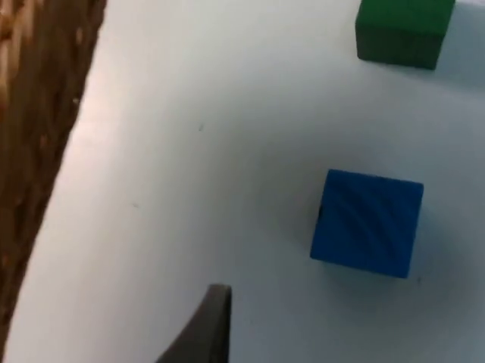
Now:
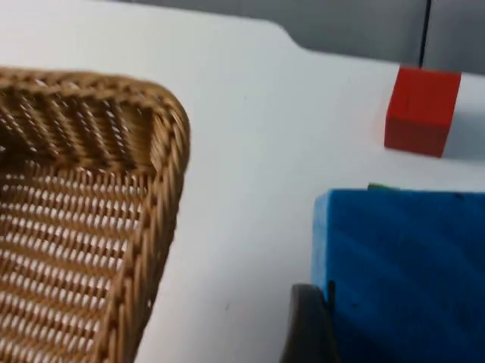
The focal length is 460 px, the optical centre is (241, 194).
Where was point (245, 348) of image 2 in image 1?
[224, 174]
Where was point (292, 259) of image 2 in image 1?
[276, 65]
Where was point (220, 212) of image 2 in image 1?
[182, 13]
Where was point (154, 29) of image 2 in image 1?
out of view
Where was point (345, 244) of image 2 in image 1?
moved
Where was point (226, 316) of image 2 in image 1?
[200, 140]
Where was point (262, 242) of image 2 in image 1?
[238, 47]
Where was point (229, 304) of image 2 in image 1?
[203, 126]
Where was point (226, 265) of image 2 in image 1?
[196, 81]
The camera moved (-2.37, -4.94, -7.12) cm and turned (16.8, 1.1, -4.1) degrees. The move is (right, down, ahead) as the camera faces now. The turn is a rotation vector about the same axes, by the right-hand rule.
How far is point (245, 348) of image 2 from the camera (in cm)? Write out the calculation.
In image 1: (224, 174)
Lens distortion: small
With the camera's turn undone = (224, 174) rotated by (-16.8, -1.1, 4.1) degrees = (211, 310)
Disparity in y = 310 - 348 = -38 px
Pixels from centre = 310 - 194 = 116 px
Depth = (focal length * move down - pixels from centre * move ahead) / disparity = (460 * (-4.94) - 116 * (-7.12)) / (-38) = (-2272.4 - (-825.92)) / (-38) = -1446.48 / (-38) = 38.1 cm
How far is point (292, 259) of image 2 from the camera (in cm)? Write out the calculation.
In image 1: (276, 65)
Lens distortion: small
With the camera's turn undone = (276, 65) rotated by (-16.8, -1.1, 4.1) degrees = (270, 205)
Disparity in y = 205 - 259 = -54 px
Pixels from centre = 205 - 194 = 11 px
Depth = (focal length * move down - pixels from centre * move ahead) / disparity = (460 * (-4.94) - 11 * (-7.12)) / (-54) = (-2272.4 - (-78.32)) / (-54) = -2194.08 / (-54) = 40.6 cm
